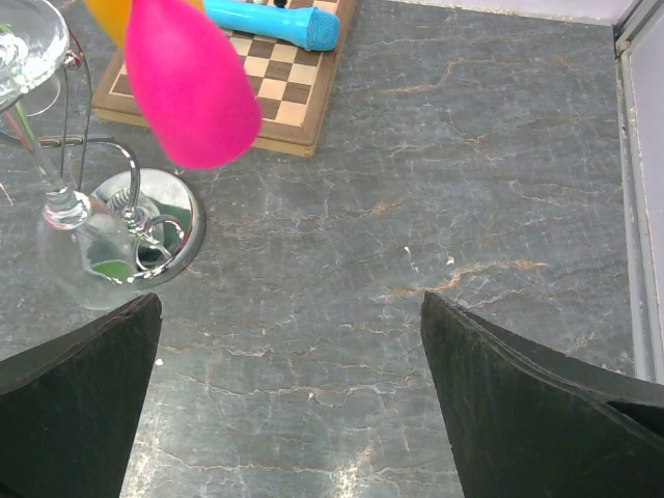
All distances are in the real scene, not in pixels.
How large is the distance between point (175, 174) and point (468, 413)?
1.595 ft

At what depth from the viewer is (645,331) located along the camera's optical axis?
48.4 centimetres

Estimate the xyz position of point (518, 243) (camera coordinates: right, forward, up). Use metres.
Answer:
(0.202, 0.508, 0.006)

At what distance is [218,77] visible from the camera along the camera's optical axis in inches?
10.92

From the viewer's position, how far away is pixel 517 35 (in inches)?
24.66

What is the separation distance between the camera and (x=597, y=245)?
0.511 m

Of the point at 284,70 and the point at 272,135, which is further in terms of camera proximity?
the point at 284,70

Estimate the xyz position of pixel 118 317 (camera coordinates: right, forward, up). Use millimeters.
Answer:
(-56, 113, -18)

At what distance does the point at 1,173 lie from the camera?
519mm

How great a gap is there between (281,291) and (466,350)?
374 mm

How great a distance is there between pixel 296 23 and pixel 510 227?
0.347 meters

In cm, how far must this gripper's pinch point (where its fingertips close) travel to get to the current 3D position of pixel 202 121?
18.3

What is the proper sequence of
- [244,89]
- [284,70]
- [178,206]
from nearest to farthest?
[244,89] → [178,206] → [284,70]

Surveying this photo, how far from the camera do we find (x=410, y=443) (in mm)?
426

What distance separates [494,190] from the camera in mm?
533

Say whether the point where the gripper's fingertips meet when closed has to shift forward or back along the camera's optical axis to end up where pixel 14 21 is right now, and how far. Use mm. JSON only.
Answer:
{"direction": "forward", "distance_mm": 24}

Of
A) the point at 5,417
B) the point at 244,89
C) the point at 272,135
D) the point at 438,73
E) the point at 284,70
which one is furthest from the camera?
the point at 438,73

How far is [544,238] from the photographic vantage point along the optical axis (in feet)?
1.679

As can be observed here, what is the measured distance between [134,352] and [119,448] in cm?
2.5

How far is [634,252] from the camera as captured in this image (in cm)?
51.0

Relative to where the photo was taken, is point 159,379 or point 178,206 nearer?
point 159,379

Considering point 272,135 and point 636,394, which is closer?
point 636,394

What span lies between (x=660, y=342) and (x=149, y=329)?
1.727ft

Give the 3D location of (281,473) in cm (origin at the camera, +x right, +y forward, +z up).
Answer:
(-4.7, 41.0, -20.8)

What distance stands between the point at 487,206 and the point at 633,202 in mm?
170

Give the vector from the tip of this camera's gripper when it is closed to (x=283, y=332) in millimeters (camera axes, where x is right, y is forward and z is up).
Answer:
(-36, 311, -68)

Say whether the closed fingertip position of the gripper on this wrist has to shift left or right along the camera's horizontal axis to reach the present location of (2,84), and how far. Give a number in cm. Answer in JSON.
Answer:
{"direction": "left", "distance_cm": 11.1}
